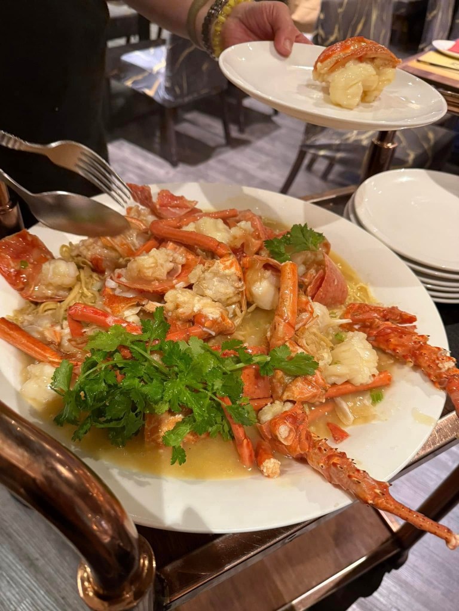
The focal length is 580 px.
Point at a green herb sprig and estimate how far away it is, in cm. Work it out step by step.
Location: (163, 384)
Endpoints: (55, 389), (312, 373)
Size in pixels = √((312 - 55)² + (389 - 373)²) = 257 px
True size ≈ 19.2 cm
Distance from the camera = focal length · true size / size in pixels = 580 · 19.2 / 257 = 43.3 cm
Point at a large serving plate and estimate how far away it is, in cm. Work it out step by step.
Location: (311, 96)
Endpoints: (219, 61), (441, 117)
Size in pixels = √((441 - 219)² + (117 - 61)²) = 229 px
True size ≈ 20.5 cm
Distance from the camera = focal length · true size / size in pixels = 580 · 20.5 / 229 = 51.9 cm
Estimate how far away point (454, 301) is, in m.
0.580
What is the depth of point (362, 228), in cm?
63.4
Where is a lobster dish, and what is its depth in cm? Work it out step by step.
Location: (355, 71)
Endpoints: (314, 78), (400, 62)
Size in pixels = √((400 - 314)² + (78 - 62)²) = 87 px
True size ≈ 7.8 cm
Distance from the camera = focal length · true size / size in pixels = 580 · 7.8 / 87 = 52.0 cm
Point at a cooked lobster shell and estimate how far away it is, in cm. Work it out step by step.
Location: (351, 53)
Endpoints: (315, 60), (388, 49)
Size in pixels = √((388 - 315)² + (60 - 49)²) = 74 px
True size ≈ 6.5 cm
Distance from the camera = focal length · true size / size in pixels = 580 · 6.5 / 74 = 50.9 cm
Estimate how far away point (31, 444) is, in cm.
24.3
